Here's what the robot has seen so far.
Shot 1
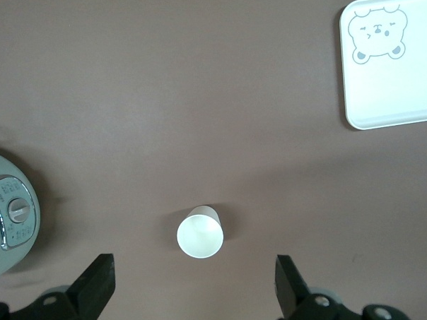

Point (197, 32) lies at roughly 0.487 meters from the camera.
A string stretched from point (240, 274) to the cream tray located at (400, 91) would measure 0.461 meters.
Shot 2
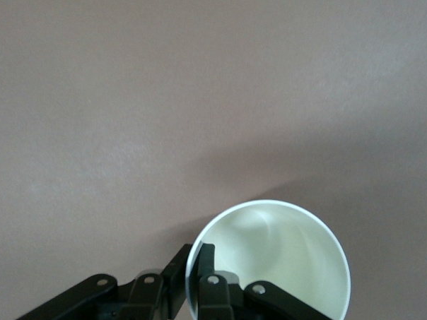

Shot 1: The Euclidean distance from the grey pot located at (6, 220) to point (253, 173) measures 0.417 meters.
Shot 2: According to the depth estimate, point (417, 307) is 0.211 meters from the camera.
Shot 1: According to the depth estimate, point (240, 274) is 0.551 meters from the camera.
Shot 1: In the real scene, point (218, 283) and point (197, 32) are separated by 0.484 meters, point to point.
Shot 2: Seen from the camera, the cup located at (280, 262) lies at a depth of 0.199 meters.
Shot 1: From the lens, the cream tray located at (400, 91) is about 0.499 meters away.
